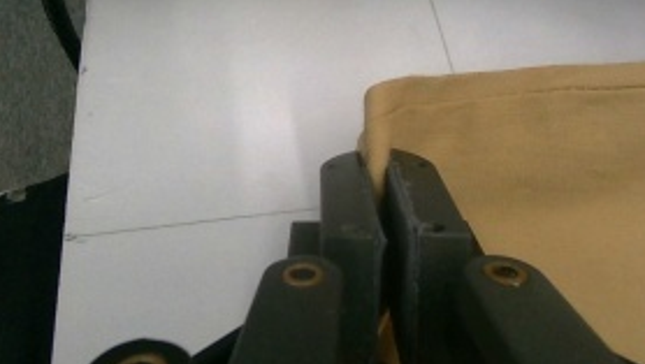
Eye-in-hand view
- farther one between the surface at (x=553, y=3) and the surface at (x=165, y=182): the surface at (x=553, y=3)
- the surface at (x=42, y=107) / the surface at (x=73, y=330) distance: 89 centimeters
- the surface at (x=42, y=107) depth value: 88 centimeters
- viewer distance to the surface at (x=73, y=330): 12 centimeters
- the surface at (x=332, y=19) depth: 15 centimeters
- range to the surface at (x=286, y=126): 14 centimeters
